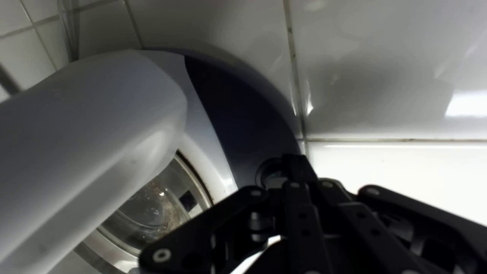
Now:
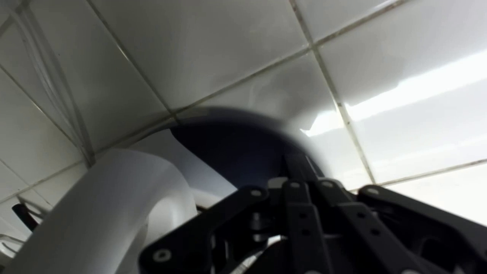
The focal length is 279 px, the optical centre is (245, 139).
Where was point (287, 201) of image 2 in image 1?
on the gripper
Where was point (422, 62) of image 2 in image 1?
out of view
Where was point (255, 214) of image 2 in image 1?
on the gripper
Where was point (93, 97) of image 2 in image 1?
out of view
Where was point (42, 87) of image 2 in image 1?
out of view
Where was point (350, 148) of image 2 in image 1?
[287, 87]
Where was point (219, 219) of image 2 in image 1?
on the gripper
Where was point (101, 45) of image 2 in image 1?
out of view
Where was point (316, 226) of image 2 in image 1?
on the gripper
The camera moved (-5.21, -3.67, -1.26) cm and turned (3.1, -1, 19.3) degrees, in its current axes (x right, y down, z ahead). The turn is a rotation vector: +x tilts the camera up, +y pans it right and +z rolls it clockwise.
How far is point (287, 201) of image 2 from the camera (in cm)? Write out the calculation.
In image 1: it moves with the camera, so can't triangulate
Depth by eye ≈ 10.9 cm
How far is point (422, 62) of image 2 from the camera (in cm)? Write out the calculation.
In image 1: out of view, so can't triangulate
Depth by eye ≈ 14.9 cm
